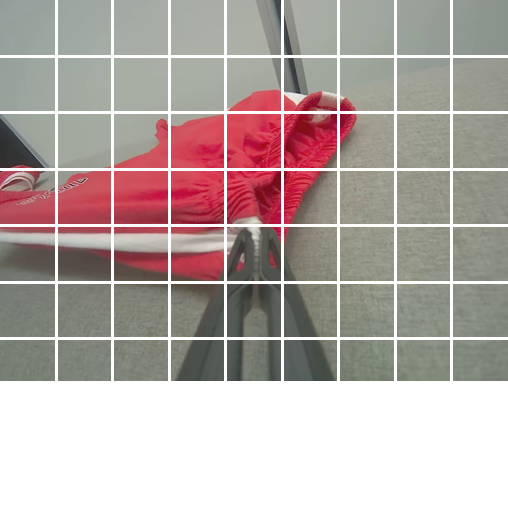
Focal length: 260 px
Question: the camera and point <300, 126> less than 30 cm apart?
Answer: yes

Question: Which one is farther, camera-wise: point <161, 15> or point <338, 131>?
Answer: point <161, 15>

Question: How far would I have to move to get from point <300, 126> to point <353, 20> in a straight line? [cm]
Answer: ~48.1 cm

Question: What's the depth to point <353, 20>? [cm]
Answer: ~55.8 cm

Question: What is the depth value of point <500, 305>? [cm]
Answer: ~10.1 cm

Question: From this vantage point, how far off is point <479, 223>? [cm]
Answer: ~13.0 cm

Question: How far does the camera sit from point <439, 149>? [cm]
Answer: ~18.2 cm

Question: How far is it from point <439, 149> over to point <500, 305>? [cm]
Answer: ~11.4 cm

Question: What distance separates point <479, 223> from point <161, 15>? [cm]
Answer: ~72.7 cm

